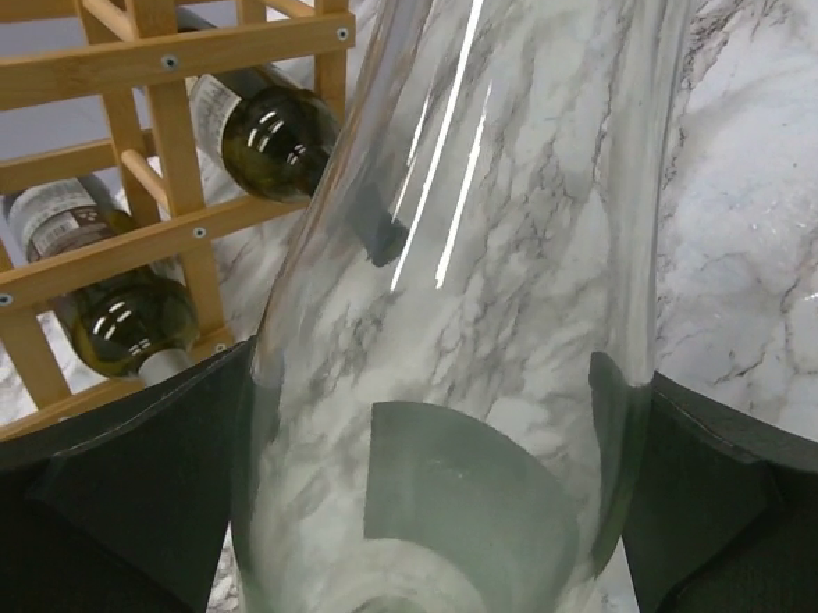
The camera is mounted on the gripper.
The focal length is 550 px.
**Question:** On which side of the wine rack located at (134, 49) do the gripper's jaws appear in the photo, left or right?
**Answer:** right

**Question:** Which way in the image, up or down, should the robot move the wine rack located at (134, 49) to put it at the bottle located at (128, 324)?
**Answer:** down

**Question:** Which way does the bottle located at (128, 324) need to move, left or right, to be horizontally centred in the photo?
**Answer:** right

